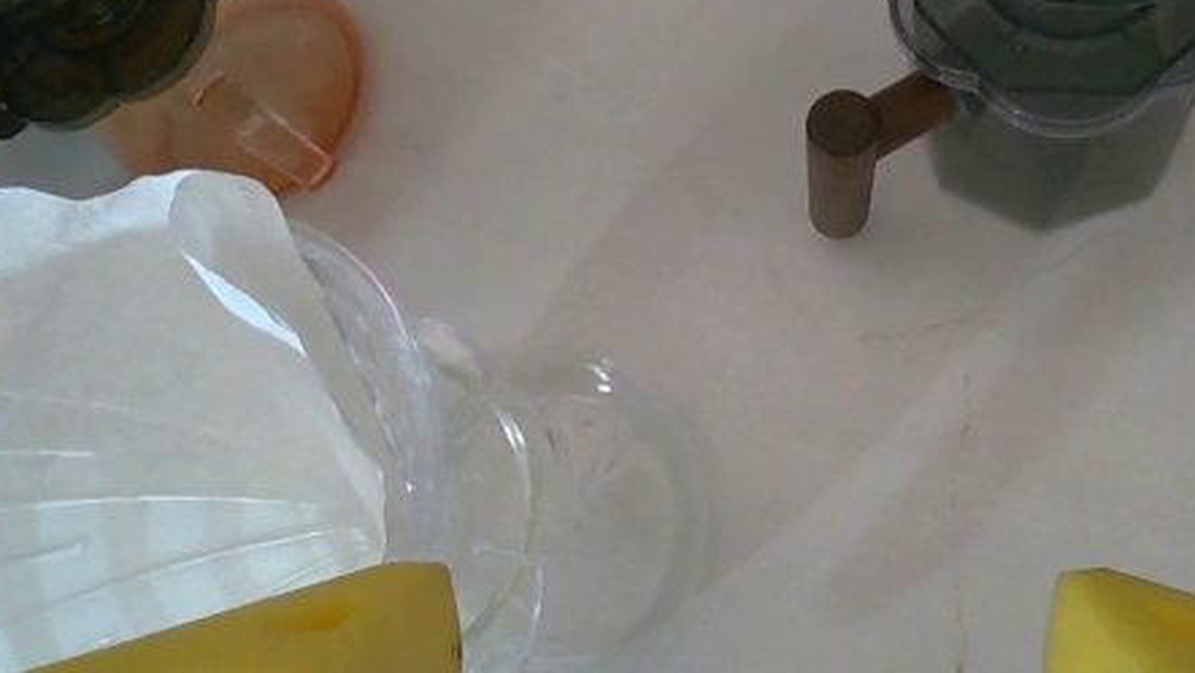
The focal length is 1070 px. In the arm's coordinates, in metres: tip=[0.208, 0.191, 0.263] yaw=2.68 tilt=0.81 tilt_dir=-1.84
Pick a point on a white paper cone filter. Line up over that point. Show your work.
White paper cone filter: at (136, 404)
Where the gripper would land: (907, 602)
Offset right in the image: about -0.142 m
Offset up in the image: about 0.038 m
Image right, in the arm's axes = (cos(yaw), sin(yaw)) = (cos(2.68), sin(2.68)) = (-0.895, 0.445)
Image up, in the arm's axes = (-sin(yaw), cos(yaw)) = (-0.445, -0.895)
Move = offset right * image right + offset up * image up = -0.142 * (-0.895, 0.445) + 0.038 * (-0.445, -0.895) = (0.110, -0.097) m
New position = tip + move = (0.208, 0.191) + (0.110, -0.097) = (0.318, 0.094) m
Distance to move = sqrt(0.110^2 + (-0.097)^2) = 0.147 m
Already lined up (within 0.02 m)? 0.147 >= 0.02, so no
